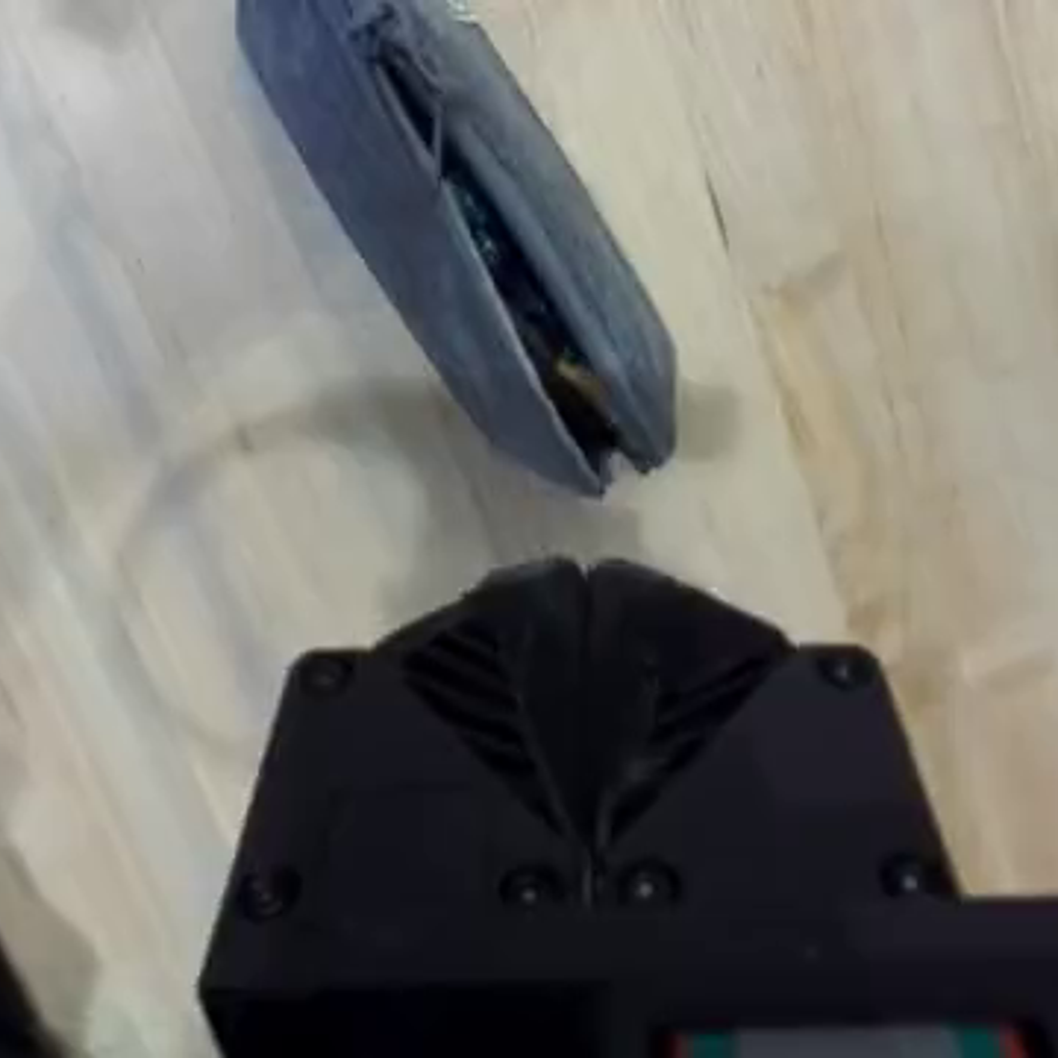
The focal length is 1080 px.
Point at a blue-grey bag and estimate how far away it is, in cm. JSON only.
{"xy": [462, 239], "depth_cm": 33.4}
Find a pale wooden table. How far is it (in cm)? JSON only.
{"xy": [10, 383], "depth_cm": 40.7}
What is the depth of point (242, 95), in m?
0.404
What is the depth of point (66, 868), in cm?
44.1
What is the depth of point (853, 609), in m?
0.479
